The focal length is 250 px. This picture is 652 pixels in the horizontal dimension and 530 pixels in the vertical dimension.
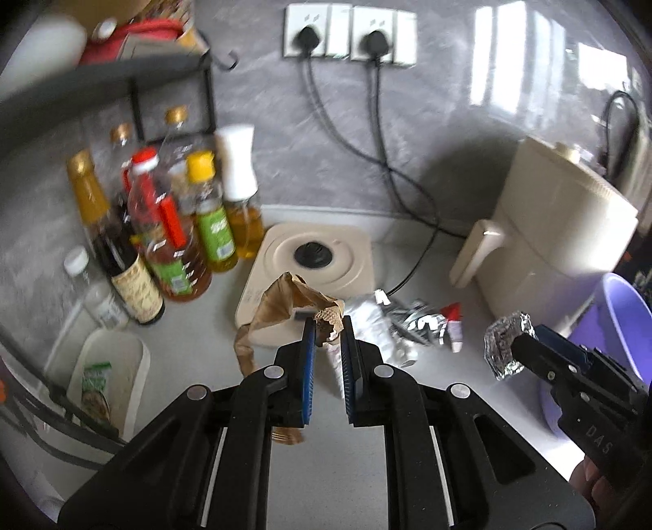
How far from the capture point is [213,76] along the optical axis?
0.893 feet

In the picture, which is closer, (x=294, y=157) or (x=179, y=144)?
(x=179, y=144)

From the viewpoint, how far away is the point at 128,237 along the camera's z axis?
23.6cm

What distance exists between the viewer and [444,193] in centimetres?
38.5

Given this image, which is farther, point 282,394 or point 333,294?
point 333,294

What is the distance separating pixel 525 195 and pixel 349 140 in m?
0.263

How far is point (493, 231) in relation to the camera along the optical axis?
0.864 feet

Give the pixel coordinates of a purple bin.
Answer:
(620,310)

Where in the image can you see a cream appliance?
(562, 228)

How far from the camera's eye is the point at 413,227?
42.1cm

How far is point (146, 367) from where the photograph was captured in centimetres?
23.6

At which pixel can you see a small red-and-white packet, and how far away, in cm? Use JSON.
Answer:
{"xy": [454, 322], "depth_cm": 28.7}

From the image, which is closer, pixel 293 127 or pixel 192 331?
pixel 192 331

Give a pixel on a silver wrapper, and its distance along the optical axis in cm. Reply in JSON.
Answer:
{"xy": [412, 322], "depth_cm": 25.6}

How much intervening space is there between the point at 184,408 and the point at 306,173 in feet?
1.233

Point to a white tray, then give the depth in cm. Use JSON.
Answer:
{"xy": [135, 367], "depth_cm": 22.2}

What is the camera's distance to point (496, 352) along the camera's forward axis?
0.473 feet

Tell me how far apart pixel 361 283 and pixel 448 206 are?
0.735 ft

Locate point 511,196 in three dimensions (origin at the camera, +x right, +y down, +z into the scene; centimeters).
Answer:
(26.0, -9.1, 27.1)

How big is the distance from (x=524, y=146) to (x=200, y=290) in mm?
501

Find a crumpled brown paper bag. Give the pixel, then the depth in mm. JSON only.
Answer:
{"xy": [285, 306], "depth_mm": 146}

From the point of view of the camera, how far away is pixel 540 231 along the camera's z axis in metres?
0.215

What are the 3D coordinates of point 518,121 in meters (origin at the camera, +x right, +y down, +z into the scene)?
(0.320, -0.232, 0.273)
